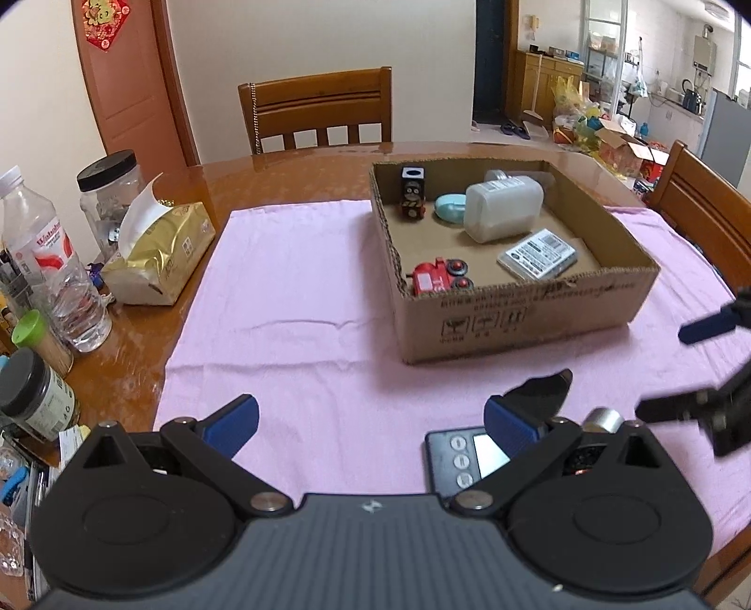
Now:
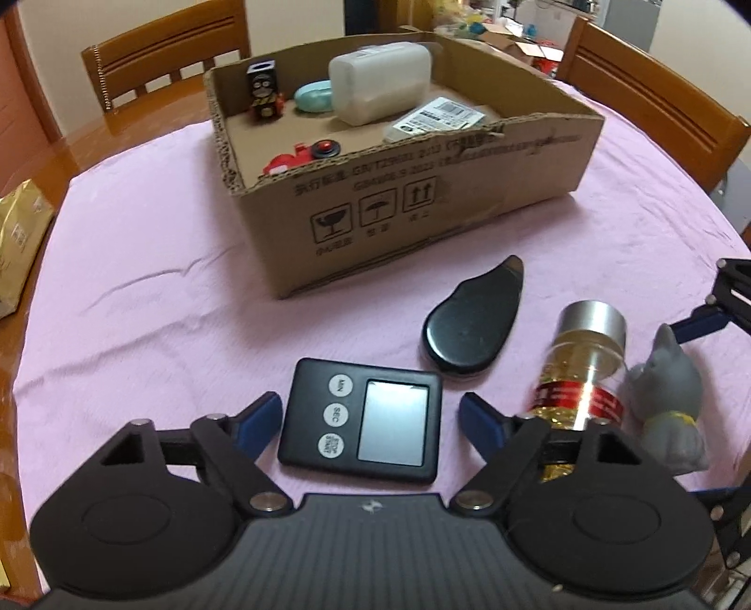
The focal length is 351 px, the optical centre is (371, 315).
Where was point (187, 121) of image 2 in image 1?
[341, 194]
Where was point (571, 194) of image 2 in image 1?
[628, 324]
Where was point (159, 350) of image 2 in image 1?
[312, 376]
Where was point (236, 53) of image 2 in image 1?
[379, 126]
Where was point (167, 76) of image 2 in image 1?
[314, 131]
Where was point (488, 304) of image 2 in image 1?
[540, 398]
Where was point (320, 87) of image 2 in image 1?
[456, 201]
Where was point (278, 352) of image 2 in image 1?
[400, 399]
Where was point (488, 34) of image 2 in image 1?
[604, 131]
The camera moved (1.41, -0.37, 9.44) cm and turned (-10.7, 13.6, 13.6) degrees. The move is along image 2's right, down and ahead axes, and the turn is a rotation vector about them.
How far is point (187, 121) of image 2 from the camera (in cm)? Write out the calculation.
Match in image 1: (341, 194)
Lens distortion: too large to triangulate
Estimated depth ≈ 32.0 cm
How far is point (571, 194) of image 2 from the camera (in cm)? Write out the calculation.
Match in image 1: (628, 324)
Lens distortion: too large to triangulate
Estimated depth ≈ 24.6 cm
